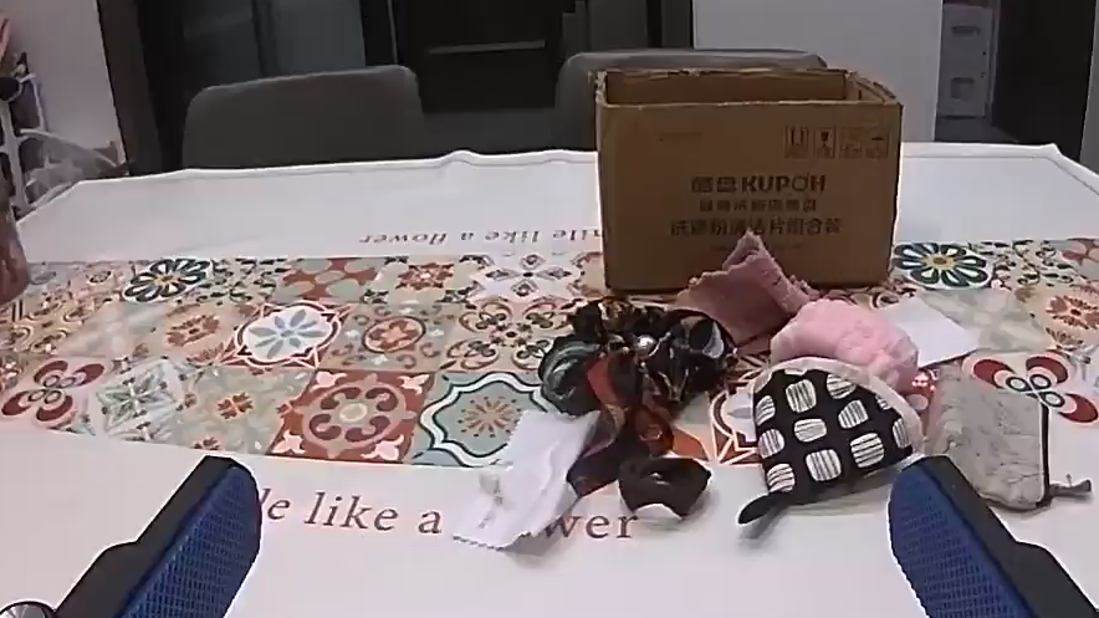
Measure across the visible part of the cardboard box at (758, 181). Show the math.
True size: about 22.7 cm
Edges: (599, 181), (898, 181)
Apparent size = 898 - 599 = 299 px
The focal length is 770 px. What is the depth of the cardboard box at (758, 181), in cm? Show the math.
Depth = focal length * true size / apparent size = 770 * 22.7 / 299 = 58.5 cm
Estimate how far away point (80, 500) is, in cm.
38.7
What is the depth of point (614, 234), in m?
0.575
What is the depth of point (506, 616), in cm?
32.3
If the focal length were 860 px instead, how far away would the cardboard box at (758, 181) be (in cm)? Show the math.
Depth = focal length * true size / apparent size = 860 * 22.7 / 299 = 65.3 cm
